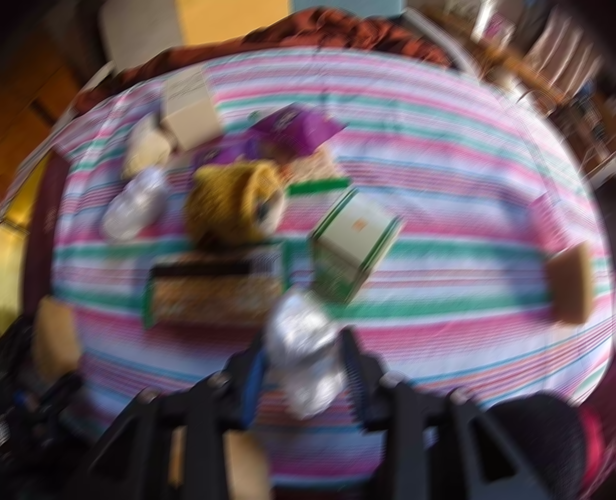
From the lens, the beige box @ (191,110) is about 6.7 inches away.
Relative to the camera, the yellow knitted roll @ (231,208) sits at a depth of 4.8 inches.
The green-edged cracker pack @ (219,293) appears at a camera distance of 5.5 inches.
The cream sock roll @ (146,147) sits 6.6 inches from the camera.
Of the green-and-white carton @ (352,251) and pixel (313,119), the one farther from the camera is pixel (313,119).
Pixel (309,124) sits 5.8 inches from the camera.
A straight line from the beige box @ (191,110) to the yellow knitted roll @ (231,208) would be 5.1 inches long.
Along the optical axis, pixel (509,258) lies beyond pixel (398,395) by 4.0 inches.
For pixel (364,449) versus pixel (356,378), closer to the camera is pixel (356,378).
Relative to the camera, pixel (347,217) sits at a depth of 3.9 inches.
